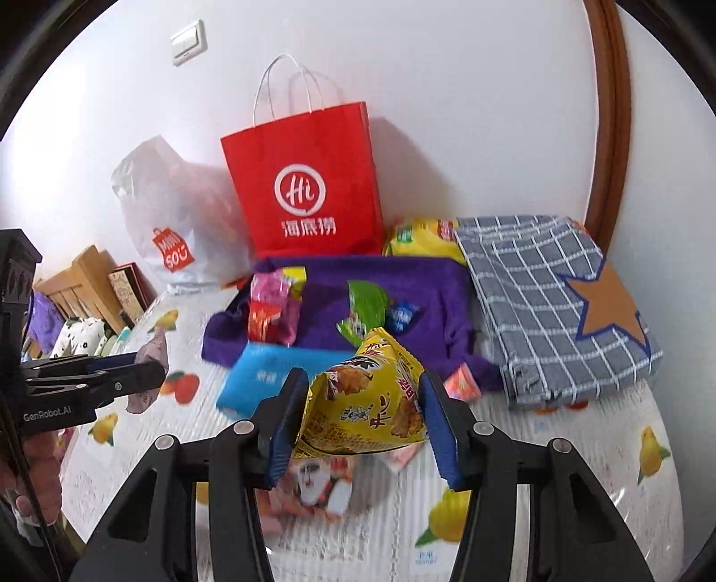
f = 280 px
nearer to lens (pixel x=289, y=478 / pixel x=567, y=193) = Pixel x=289, y=478
camera range to pixel x=569, y=244 = 353mm
distance pixel x=289, y=478 to pixel x=385, y=154 = 485mm
pixel x=497, y=464 depth (from camera) = 59mm
